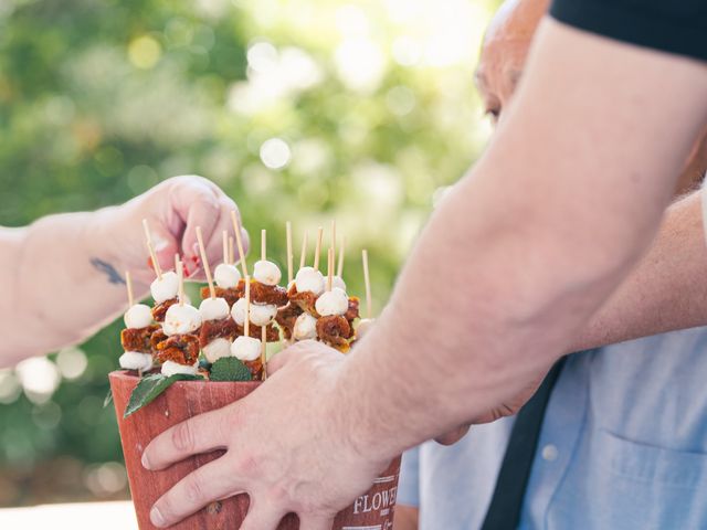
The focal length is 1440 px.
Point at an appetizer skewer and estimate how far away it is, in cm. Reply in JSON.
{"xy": [136, 334], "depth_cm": 117.0}
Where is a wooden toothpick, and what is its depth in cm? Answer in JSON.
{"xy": [206, 263], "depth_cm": 117.4}
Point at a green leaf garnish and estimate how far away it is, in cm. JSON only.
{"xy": [152, 390], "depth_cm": 105.7}
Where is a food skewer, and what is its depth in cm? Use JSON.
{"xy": [214, 311], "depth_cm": 116.5}
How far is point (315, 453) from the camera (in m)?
1.050
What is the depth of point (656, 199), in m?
0.842
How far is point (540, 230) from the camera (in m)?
0.852
